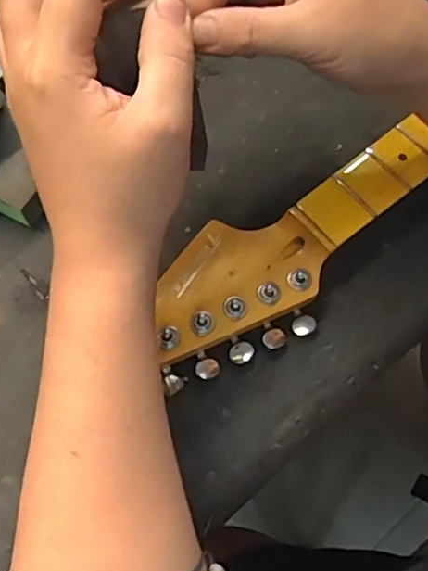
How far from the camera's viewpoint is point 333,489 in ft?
3.674

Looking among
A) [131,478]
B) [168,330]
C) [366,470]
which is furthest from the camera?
[366,470]

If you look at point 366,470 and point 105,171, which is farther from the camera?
point 366,470

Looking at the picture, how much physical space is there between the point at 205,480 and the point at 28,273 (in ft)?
0.612

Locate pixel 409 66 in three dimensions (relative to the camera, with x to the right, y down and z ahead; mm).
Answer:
(104, -117, 301)

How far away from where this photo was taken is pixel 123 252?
0.924 ft

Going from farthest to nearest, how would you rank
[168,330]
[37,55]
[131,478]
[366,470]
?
1. [366,470]
2. [168,330]
3. [131,478]
4. [37,55]

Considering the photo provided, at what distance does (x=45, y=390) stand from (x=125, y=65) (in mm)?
167

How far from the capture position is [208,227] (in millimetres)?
407

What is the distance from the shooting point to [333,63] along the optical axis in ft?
0.969

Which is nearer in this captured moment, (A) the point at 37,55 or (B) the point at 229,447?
(A) the point at 37,55

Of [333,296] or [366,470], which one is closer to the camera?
[333,296]

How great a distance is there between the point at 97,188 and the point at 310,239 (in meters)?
0.177

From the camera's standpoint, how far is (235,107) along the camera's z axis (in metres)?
0.464

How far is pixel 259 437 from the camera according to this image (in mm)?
388

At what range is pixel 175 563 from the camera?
30.9cm

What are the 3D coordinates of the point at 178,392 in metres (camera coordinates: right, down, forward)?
(-0.023, 0.068, 0.388)

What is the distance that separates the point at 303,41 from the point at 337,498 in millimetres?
995

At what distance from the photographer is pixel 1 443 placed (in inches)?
15.26

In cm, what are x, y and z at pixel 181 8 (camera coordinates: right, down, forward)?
(-1.6, -13.0, 26.6)

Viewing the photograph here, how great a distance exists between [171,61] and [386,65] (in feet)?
0.396

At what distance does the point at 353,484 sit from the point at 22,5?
3.450 ft

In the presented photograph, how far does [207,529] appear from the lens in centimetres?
37.8
